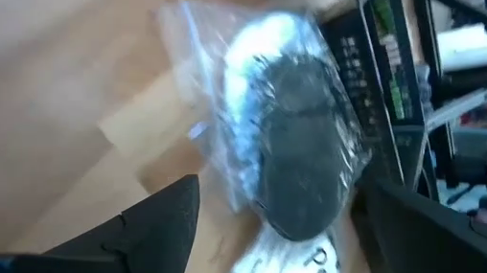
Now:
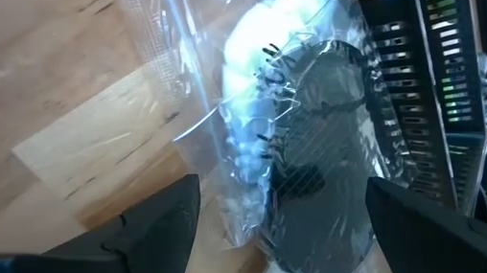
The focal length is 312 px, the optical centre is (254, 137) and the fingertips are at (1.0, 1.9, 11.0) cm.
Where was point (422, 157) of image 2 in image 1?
[374, 145]
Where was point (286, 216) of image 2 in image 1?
[274, 188]
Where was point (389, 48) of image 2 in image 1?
[347, 59]
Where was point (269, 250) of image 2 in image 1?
[262, 213]
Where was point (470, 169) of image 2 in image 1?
[412, 155]
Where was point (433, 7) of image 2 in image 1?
[380, 25]
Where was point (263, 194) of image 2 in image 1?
[255, 174]
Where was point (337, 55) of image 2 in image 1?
[311, 63]
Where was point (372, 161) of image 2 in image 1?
[338, 147]
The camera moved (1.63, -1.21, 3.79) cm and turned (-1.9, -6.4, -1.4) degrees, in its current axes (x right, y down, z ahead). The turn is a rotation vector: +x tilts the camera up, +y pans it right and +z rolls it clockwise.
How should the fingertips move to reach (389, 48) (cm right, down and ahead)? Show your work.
Match in image 1: (347, 59)
Lens distortion: small
Corrected for the turn = (347, 59) rotated by (1.9, 6.4, 1.4) degrees = (390, 47)
Parallax in x = 390 - 389 = 1 px, too small to triangulate
Depth ≈ 14.3 cm
Right of the camera = (x - centre x) · depth / focal length = (389 - 254) · 14.3 / 312 = 6.2 cm
Down from the camera = (y - centre y) · depth / focal length = (48 - 137) · 14.3 / 312 = -4.1 cm
Offset = (right, down, depth) - fingertips = (6.2, -4.1, 14.3) - (1.0, 1.9, 11.0) = (5.2, -6.0, 3.3) cm
Between the fingers? no
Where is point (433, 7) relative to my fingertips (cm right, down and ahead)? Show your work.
Match in image 1: (380, 25)
Lens distortion: small
Corrected for the turn = (380, 25) rotated by (1.9, 6.4, 1.4) degrees = (428, 10)
Parallax in x = 428 - 433 = -5 px, too small to triangulate
Depth ≈ 21.2 cm
Right of the camera ≈ 12.4 cm
Down from the camera ≈ -9.0 cm
Offset = (right, down, depth) - fingertips = (12.4, -9.0, 21.2) - (1.0, 1.9, 11.0) = (11.4, -10.9, 10.2) cm
Between the fingers? no
